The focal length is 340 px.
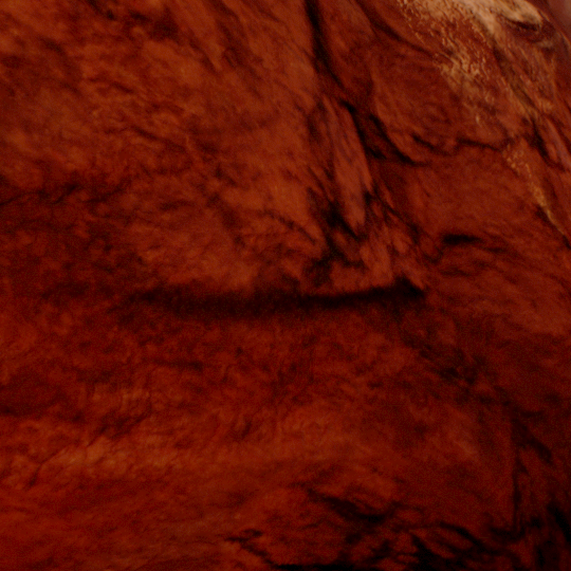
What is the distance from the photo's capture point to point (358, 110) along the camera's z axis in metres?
2.64

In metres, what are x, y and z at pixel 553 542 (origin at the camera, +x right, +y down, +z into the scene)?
(2.33, 2.23, 2.94)

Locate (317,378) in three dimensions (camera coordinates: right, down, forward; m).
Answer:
(0.20, 0.56, 2.06)

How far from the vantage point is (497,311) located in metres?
2.93

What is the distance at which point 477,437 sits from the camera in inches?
101

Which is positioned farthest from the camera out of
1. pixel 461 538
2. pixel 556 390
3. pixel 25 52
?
pixel 556 390

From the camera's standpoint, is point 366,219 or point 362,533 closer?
point 366,219

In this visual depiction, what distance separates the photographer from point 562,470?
3.07m

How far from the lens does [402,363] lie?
2491 mm

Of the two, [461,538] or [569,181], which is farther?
[569,181]

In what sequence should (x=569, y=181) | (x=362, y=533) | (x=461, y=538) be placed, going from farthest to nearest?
(x=569, y=181), (x=461, y=538), (x=362, y=533)

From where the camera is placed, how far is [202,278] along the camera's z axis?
1527mm

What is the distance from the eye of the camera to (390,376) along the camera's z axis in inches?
94.7

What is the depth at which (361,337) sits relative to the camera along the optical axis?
7.24 feet

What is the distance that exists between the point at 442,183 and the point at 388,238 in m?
1.05

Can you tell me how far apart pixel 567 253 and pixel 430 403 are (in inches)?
86.0

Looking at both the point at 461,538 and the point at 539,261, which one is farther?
the point at 539,261

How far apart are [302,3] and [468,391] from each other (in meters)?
3.14

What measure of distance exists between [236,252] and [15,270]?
0.82 meters

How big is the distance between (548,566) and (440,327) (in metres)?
2.25

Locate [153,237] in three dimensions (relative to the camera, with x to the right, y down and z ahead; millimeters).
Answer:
(-539, -198, 1395)

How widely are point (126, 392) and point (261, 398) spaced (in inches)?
27.9

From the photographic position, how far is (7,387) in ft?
4.06
